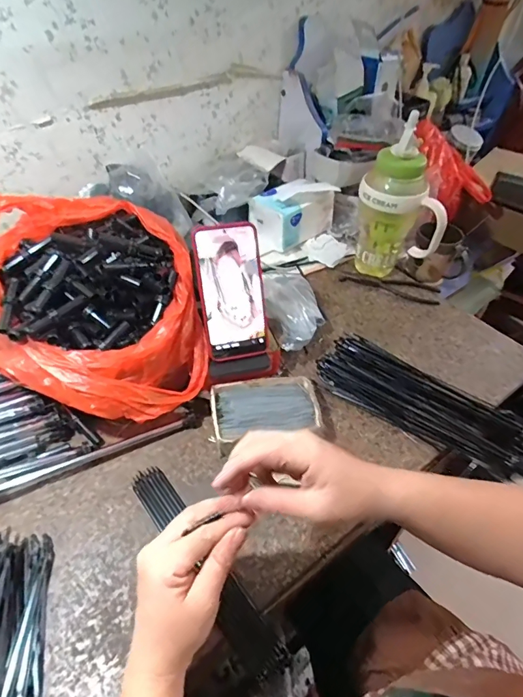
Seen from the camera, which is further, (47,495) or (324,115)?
(324,115)

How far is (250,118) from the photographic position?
0.849 meters

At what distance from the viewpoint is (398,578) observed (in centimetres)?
60.6

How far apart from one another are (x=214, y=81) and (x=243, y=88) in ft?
0.210

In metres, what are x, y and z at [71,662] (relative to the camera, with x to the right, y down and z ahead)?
(-0.165, 0.273, 0.363)

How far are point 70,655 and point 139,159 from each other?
666 mm

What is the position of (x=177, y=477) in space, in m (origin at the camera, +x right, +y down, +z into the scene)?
(-0.098, 0.150, 0.485)

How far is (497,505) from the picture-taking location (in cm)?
33.4

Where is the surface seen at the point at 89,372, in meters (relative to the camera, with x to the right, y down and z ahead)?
(-0.189, 0.027, 0.460)

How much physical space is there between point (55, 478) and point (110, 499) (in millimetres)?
72

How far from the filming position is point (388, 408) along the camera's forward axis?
557mm

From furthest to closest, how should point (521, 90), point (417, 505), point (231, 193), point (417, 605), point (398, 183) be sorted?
1. point (521, 90)
2. point (231, 193)
3. point (398, 183)
4. point (417, 605)
5. point (417, 505)

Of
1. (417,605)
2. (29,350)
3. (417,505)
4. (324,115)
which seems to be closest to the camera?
(417,505)

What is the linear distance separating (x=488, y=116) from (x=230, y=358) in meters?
1.123

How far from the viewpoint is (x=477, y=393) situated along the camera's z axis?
0.595 m

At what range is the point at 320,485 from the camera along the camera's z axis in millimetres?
297

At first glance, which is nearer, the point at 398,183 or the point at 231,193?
the point at 398,183

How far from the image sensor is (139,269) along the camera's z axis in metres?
0.500

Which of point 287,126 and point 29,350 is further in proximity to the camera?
point 287,126

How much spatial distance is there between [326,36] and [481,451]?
0.822 meters

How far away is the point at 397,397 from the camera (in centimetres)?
56.4

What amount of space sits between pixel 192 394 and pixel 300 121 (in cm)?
64.4

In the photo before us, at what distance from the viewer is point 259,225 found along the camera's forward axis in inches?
30.91
